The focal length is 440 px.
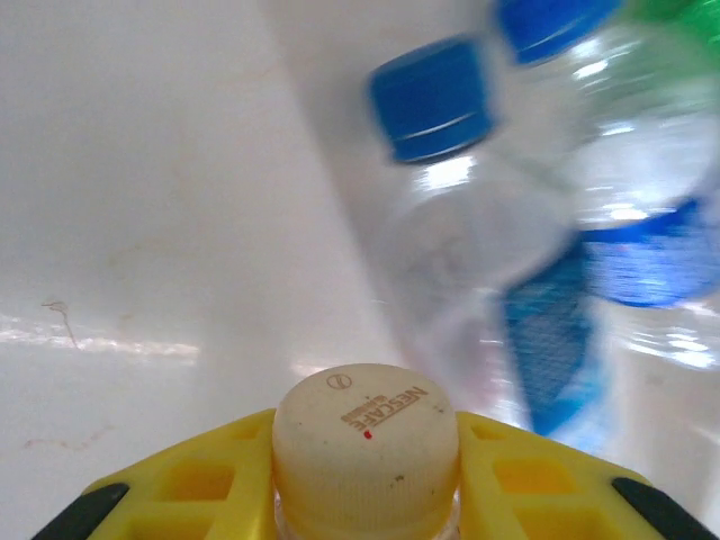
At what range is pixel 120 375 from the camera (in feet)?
0.426

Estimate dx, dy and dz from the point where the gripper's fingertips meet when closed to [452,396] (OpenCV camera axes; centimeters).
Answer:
(3.8, 2.0, 9.8)

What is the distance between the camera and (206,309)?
13.5 cm

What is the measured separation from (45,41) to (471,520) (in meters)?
0.134

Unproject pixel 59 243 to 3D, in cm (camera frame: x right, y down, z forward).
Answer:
(-7.8, -0.7, 11.4)

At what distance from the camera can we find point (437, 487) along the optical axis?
0.230ft

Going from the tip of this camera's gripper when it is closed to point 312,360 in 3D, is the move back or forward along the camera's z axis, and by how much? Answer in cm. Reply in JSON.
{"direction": "forward", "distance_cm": 6.3}

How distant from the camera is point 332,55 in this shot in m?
0.130

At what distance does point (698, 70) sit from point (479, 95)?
7.4cm

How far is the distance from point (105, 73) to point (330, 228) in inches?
2.90

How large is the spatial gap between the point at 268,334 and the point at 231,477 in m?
0.079

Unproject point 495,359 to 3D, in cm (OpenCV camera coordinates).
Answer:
(6.0, 4.0, 19.6)

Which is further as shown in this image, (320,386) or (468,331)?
(468,331)

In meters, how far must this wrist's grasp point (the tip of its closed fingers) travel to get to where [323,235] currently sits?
0.070

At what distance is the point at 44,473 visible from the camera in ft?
0.420

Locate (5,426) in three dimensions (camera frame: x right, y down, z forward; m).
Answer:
(-0.098, 0.043, 0.120)

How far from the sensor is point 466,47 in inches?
4.29

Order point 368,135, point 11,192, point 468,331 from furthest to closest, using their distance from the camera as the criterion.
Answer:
1. point 468,331
2. point 368,135
3. point 11,192

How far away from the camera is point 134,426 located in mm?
136

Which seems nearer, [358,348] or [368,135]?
[368,135]

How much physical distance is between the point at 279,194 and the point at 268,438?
3.00 inches

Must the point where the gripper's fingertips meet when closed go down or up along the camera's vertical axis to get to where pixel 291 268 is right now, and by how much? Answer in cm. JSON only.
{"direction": "up", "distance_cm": 3.5}

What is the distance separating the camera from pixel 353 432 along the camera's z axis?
0.071 m

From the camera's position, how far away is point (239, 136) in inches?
4.94

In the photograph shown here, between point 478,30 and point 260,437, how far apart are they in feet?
0.466

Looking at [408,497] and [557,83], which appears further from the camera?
[557,83]

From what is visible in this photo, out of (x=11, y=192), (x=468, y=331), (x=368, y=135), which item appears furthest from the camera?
(x=468, y=331)
